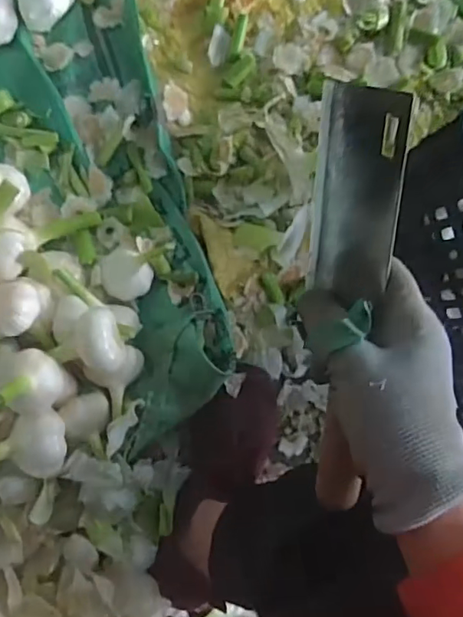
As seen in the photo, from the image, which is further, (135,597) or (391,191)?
(135,597)

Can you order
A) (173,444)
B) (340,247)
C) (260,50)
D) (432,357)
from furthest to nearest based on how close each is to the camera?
(260,50), (173,444), (340,247), (432,357)

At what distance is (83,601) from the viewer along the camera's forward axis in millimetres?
462

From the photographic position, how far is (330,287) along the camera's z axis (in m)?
0.308

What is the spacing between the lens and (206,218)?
1.876ft

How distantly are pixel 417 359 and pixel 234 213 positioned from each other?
34.6cm

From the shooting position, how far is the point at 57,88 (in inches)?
22.76

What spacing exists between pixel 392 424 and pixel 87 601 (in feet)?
1.171

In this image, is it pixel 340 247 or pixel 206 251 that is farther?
pixel 206 251

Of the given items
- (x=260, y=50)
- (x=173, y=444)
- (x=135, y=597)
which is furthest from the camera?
(x=260, y=50)

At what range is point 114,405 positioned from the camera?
1.675 ft

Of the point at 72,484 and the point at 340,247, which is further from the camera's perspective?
the point at 72,484

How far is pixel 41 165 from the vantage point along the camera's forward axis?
0.570 metres

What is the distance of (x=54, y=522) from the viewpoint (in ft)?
1.561

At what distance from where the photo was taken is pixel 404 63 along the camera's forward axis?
0.643 m

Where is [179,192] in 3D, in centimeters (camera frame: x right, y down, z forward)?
(-5.5, -12.1, 57.1)

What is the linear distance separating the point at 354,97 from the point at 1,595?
47.5cm

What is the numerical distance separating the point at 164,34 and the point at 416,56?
290 mm

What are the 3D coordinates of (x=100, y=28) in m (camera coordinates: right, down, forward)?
(-0.143, -0.304, 0.596)

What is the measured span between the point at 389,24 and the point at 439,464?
1.872 feet

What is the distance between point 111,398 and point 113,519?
11.3cm

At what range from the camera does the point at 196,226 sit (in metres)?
0.572

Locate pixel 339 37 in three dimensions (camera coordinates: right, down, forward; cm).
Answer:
(12.5, -31.3, 64.1)
